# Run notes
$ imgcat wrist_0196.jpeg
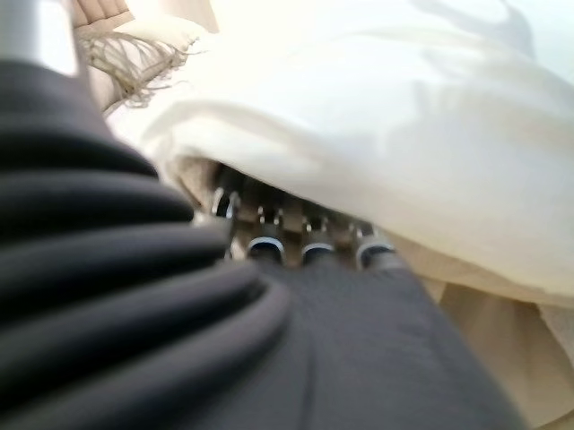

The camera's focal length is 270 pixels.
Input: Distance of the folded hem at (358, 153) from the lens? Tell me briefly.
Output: Approximately 11 cm.
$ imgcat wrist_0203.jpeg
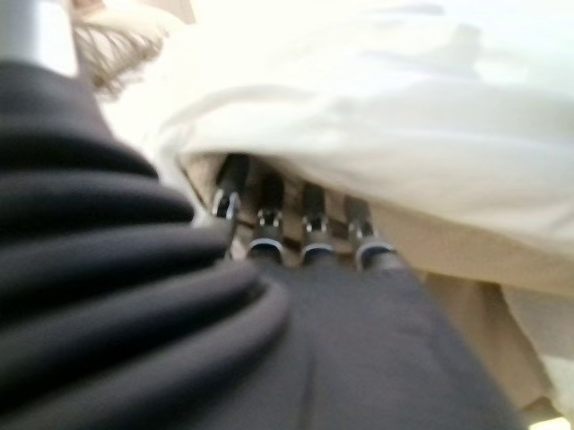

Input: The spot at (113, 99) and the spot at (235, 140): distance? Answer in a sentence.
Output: That's roughly 63 cm.
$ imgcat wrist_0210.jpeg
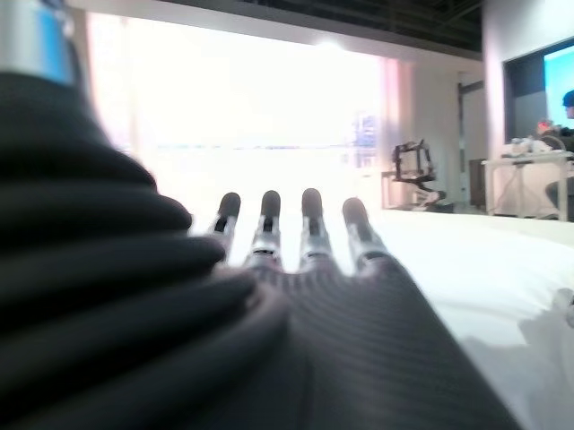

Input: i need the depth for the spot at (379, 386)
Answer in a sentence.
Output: I'd say 5 cm.
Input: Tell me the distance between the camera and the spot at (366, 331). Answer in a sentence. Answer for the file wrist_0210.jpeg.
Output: The depth is 6 cm.
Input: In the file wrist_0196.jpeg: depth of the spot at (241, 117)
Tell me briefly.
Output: Depth: 12 cm.
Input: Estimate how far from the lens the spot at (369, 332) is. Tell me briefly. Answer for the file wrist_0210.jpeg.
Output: Depth: 6 cm.
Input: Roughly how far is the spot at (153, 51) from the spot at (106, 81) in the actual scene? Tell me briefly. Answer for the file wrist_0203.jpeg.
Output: Looks like 22 cm.
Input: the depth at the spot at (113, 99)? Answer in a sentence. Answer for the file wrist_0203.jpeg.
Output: Its depth is about 61 cm.
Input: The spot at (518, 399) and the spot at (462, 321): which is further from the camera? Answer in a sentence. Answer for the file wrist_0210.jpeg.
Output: That's the spot at (462, 321).
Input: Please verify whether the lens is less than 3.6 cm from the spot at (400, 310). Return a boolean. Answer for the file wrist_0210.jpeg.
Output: False
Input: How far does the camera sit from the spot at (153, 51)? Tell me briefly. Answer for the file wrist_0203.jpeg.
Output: About 83 cm.
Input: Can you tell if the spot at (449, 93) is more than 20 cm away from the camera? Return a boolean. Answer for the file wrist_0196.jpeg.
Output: False
